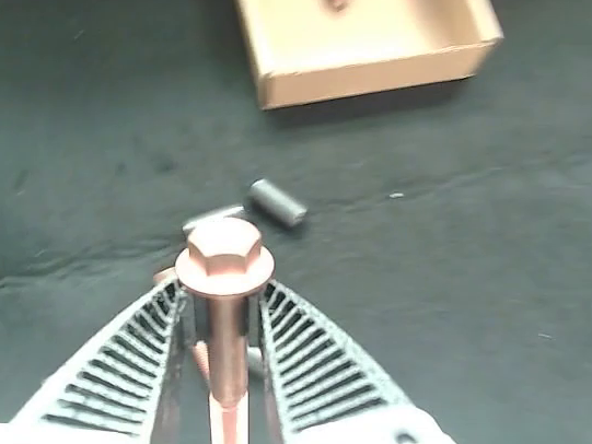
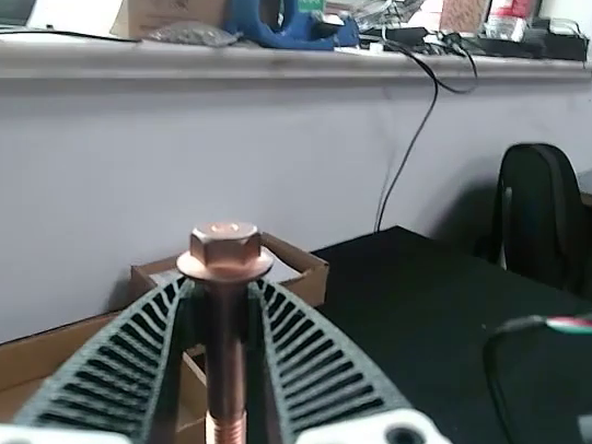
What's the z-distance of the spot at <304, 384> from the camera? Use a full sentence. The distance from the camera to the spot at <304, 384> is 92 millimeters.
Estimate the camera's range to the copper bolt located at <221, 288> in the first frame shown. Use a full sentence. Looking through the camera, the copper bolt located at <221, 288> in the first frame shown is about 112 millimeters away.
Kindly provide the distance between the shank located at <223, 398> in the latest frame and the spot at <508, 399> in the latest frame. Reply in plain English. Straight-line distance, the shank located at <223, 398> in the latest frame to the spot at <508, 399> in the latest frame: 497 millimeters.
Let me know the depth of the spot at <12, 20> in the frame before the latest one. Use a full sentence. The spot at <12, 20> in the frame before the latest one lies at roughly 344 millimeters from the camera.
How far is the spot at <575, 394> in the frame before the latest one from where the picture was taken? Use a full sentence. The distance between the camera and the spot at <575, 394> in the frame before the latest one comes out to 315 millimeters.
